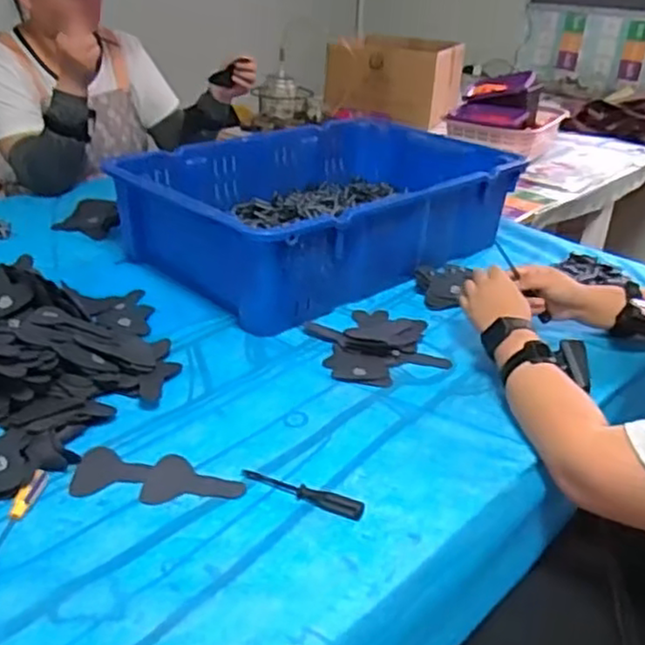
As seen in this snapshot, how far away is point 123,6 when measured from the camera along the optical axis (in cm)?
201.1

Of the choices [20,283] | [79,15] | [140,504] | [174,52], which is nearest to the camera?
[140,504]

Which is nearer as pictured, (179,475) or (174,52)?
(179,475)

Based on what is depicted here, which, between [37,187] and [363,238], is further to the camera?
[37,187]

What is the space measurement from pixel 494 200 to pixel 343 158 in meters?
0.41

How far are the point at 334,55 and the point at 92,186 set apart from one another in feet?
3.29

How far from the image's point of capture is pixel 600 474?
715mm

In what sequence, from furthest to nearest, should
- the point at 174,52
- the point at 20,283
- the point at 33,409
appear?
the point at 174,52 → the point at 20,283 → the point at 33,409

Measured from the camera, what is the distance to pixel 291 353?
95.8cm

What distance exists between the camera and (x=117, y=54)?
5.823 ft

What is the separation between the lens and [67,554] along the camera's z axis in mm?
635

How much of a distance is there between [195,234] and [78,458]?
0.42 m

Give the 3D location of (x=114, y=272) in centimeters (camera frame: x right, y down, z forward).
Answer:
(-36.5, -8.8, 122.4)

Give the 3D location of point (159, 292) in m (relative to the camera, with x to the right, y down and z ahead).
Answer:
(-0.267, -0.049, 1.143)

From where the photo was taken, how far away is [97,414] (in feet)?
2.64

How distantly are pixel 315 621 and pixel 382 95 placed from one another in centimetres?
198.5

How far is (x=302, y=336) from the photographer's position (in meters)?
1.00

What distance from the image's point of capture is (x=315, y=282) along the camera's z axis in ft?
3.33

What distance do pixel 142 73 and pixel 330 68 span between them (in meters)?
0.72

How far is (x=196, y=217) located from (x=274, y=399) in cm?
32.1

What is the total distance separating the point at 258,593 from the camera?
0.59 m

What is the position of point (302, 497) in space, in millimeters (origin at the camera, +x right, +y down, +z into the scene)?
(-20, 175, 700)

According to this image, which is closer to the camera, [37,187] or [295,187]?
[295,187]
